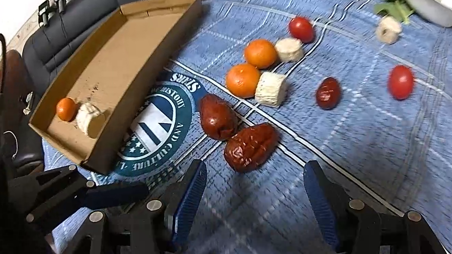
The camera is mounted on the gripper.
grip width for the small date ... 2 cm.
